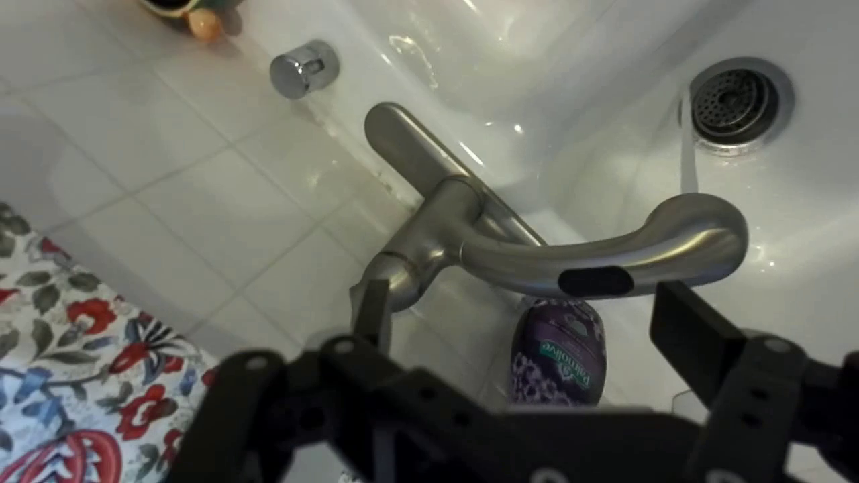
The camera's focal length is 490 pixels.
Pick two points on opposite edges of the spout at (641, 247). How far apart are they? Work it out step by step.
Actual span ≈ 16.8 cm
Edge pixels: (476, 275), (747, 230)
Span in pixels = √((747 - 476)² + (275 - 230)²) = 275 px
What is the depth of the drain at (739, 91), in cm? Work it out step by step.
Actual span ≈ 10.8 cm
Edge pixels: (734, 59), (749, 150)
Span in pixels = √((749 - 734)² + (150 - 59)²) = 92 px
Distance from the camera = focal length × actual span / span in pixels = 490 × 10.8 / 92 = 57.5 cm
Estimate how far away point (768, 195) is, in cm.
59.6
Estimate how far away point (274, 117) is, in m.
0.508
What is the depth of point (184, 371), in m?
0.259
